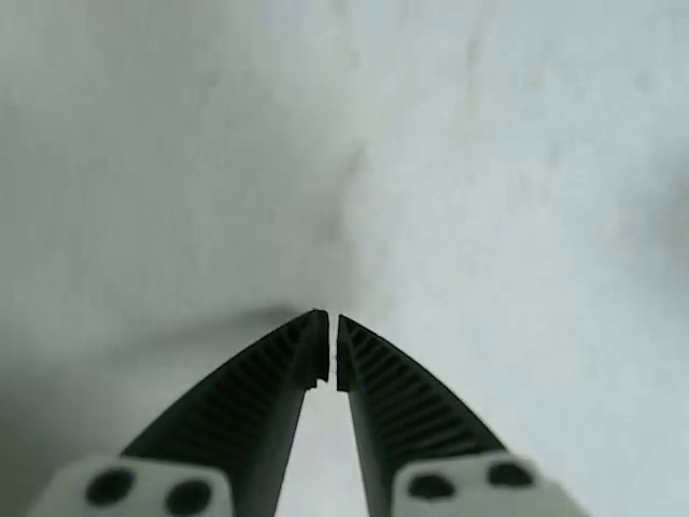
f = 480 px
* **point [663, 421] depth (mm):** 150
* **estimated depth of point [657, 77] (mm):** 139
* **measured distance point [47, 228] to point [658, 350] (mm):** 172
* **d_depth(point [604, 194], point [44, 193]) (mm):** 24
* **point [47, 228] camera range (mm):** 117
